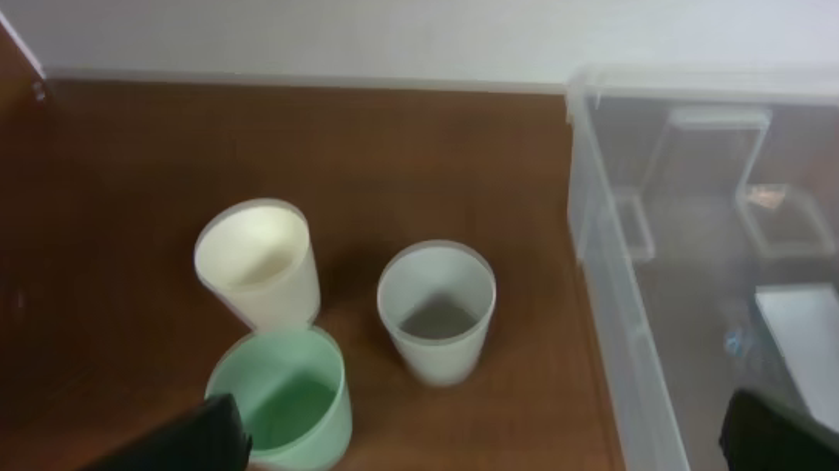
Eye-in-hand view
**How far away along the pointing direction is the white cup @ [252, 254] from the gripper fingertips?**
27.0 centimetres.

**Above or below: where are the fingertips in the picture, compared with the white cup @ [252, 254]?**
Below.

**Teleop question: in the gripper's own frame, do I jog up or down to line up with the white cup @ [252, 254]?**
Down.

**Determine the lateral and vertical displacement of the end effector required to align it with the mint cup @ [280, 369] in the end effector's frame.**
Left 13.8 centimetres, down 14.9 centimetres.

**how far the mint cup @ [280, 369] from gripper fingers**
27.6 centimetres.

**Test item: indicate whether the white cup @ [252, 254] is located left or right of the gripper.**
Left.

